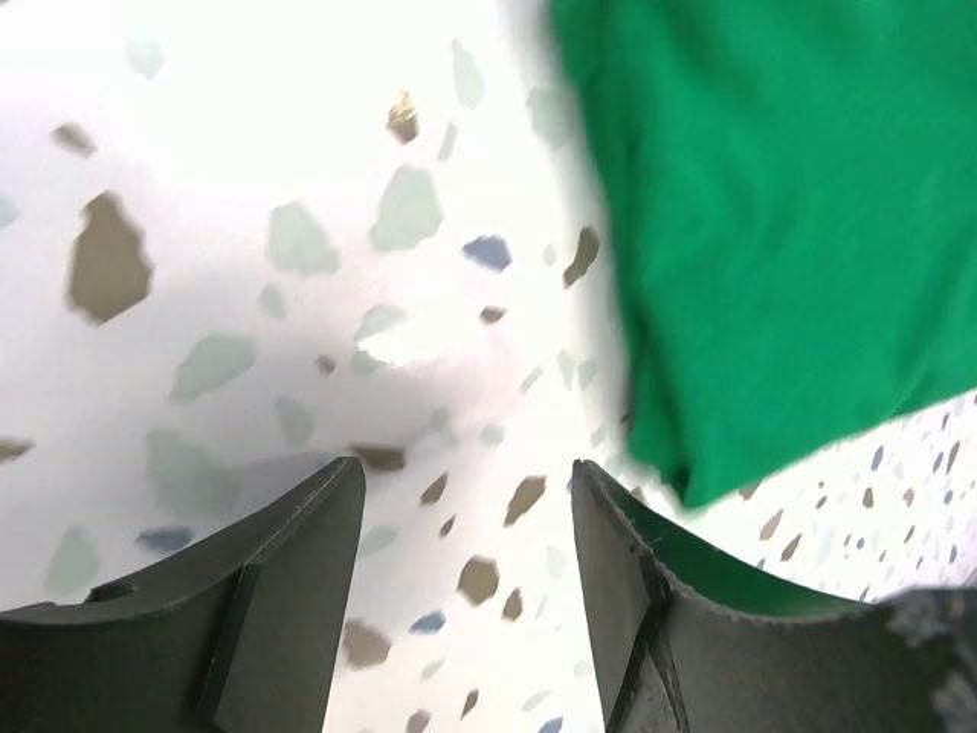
The lateral move that lines the hand up with the green t-shirt at (730,182) is 8 centimeters right.
The axial distance from the jaws to the green t-shirt at (730,182) is 7 centimeters.
